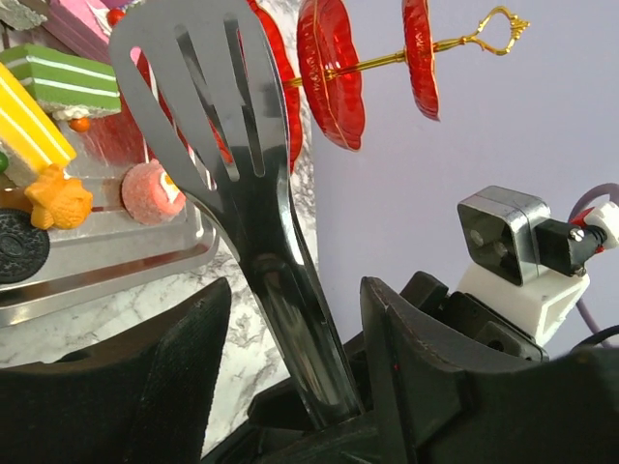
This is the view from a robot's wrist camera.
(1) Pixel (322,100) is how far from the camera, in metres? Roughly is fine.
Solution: Approx. 0.39 metres
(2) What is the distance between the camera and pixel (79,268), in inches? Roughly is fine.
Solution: Approx. 11 inches
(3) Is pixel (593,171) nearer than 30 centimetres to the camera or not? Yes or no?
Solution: No
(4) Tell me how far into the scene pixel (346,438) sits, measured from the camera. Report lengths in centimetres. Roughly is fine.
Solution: Approx. 16 centimetres
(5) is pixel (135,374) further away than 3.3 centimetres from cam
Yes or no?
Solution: Yes
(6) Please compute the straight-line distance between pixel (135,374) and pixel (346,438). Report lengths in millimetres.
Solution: Approx. 118 millimetres
